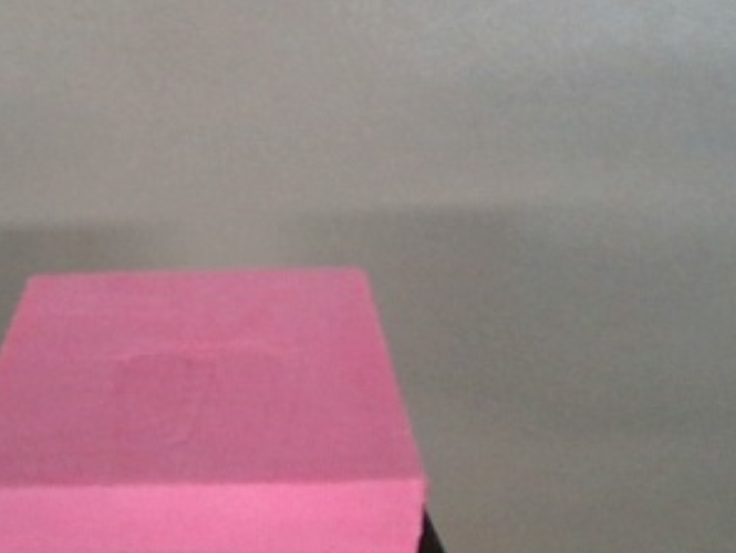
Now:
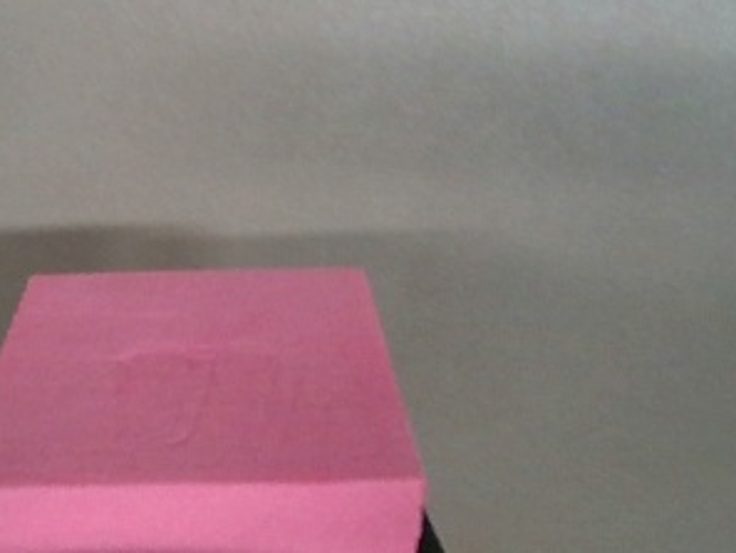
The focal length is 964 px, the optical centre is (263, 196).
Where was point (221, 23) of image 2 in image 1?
[454, 139]
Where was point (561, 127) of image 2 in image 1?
[719, 190]
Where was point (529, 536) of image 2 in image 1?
[723, 517]
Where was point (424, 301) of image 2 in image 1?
[621, 331]
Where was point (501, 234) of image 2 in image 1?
[678, 275]
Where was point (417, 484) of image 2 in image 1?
moved
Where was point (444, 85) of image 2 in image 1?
[623, 167]
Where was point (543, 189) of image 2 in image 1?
[709, 239]
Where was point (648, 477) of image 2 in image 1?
out of view
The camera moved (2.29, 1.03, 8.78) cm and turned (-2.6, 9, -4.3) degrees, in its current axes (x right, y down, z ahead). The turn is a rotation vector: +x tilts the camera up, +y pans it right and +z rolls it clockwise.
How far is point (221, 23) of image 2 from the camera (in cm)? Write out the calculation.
In image 1: (454, 139)
Lens distortion: small
Without the rotation = (454, 139) rotated by (2.6, -9, 4.3) degrees = (306, 105)
Disparity in x = 306 - 221 = 85 px
Pixels from centre = 306 - 263 = 43 px
Depth = (focal length · move right - pixels from centre · move ahead) / disparity = (964 · 2.29 - 43 · 8.78) / 85 = (2207.56 - 377.54) / 85 = 1830.02 / 85 = 21.5 cm
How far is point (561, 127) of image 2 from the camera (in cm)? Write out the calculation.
In image 1: (719, 190)
Lens distortion: small
Without the rotation = (719, 190) rotated by (2.6, -9, 4.3) degrees = (546, 175)
Disparity in y = 175 - 127 = 48 px
Pixels from centre = 175 - 196 = -21 px
Depth = (focal length · move down - pixels from centre · move ahead) / disparity = (964 · 1.03 - (-21) · 8.78) / 48 = (992.92 - (-184.38)) / 48 = 1177.3 / 48 = 24.5 cm
